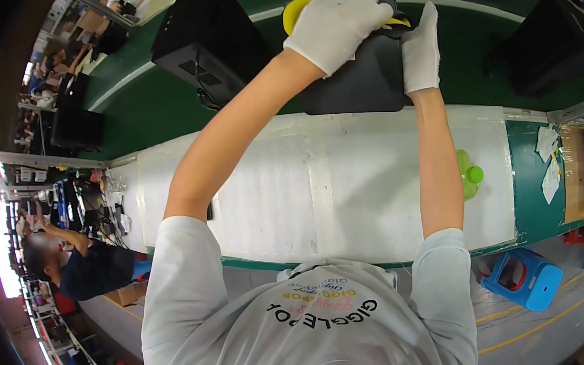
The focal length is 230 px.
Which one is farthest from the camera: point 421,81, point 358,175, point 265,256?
point 265,256

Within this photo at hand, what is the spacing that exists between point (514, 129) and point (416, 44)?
55.5 centimetres

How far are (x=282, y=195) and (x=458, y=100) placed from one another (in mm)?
571

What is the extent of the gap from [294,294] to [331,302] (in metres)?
0.05

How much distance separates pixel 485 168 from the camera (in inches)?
17.69

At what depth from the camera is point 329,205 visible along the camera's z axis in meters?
0.58

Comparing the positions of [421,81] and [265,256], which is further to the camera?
[265,256]

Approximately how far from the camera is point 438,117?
0.789 ft

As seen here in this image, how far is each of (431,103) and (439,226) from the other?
0.554 feet

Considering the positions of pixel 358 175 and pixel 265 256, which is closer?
pixel 358 175

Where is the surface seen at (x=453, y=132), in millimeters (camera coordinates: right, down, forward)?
(420, -135, 484)

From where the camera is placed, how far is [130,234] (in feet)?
2.80

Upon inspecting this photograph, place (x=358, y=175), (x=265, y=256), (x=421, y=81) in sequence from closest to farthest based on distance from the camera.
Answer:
(x=421, y=81)
(x=358, y=175)
(x=265, y=256)

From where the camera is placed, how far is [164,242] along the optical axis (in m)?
0.22

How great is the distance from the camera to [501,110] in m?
0.43

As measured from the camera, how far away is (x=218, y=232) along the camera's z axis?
68.2 centimetres

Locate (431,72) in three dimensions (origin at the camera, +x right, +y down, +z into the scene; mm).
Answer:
(157, -131, 208)

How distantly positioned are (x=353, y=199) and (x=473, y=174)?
0.30m

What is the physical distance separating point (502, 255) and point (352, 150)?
50.54 inches

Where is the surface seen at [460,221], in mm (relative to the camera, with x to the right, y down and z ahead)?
(229, 54, 249)

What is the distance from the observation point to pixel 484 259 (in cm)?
107.1

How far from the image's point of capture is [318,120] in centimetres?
58.7
